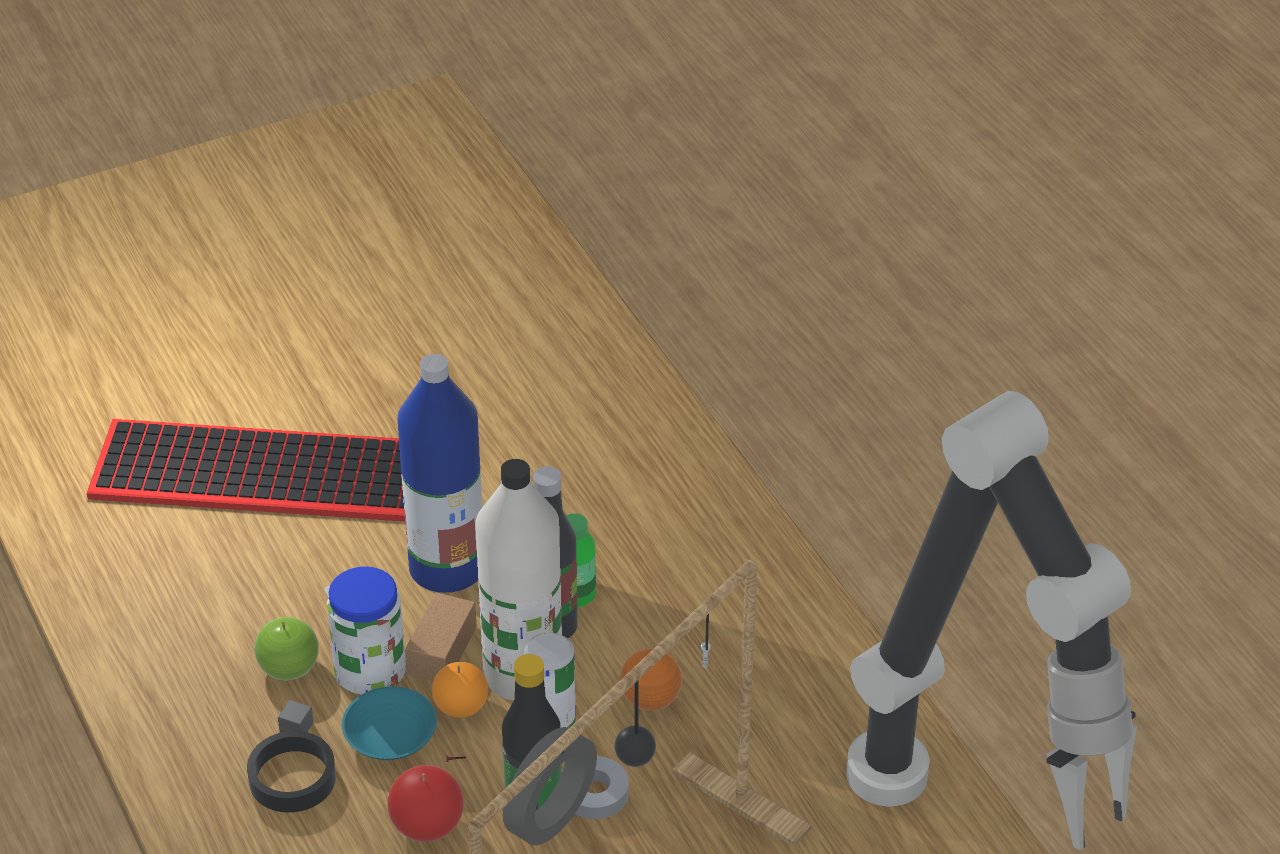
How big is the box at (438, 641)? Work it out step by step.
Real span ≈ 10.0 cm
Endpoints: (420, 677), (461, 599)
Span in the image = √((461 − 420)² + (677 − 599)²) = 88 px
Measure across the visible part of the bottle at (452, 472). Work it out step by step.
Real span ≈ 8.6 cm
Endpoints: (402, 475), (480, 471)
Span in the image = √((480 − 402)² + (475 − 471)²) = 78 px
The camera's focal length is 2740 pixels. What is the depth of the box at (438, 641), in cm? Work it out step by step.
Distance from the camera = focal length × real span ÷ span in the image = 2740 × 10.0 ÷ 88 = 311.4 cm
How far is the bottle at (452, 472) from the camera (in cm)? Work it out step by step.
Distance from the camera = focal length × real span ÷ span in the image = 2740 × 8.6 ÷ 78 = 302.1 cm
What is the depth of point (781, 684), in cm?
302.4
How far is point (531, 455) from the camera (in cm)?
329.2
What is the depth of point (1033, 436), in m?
2.479
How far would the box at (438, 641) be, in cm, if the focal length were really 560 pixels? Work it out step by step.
Distance from the camera = focal length × real span ÷ span in the image = 560 × 10.0 ÷ 88 = 63.6 cm
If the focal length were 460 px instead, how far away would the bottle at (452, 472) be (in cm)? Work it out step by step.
Distance from the camera = focal length × real span ÷ span in the image = 460 × 8.6 ÷ 78 = 50.7 cm
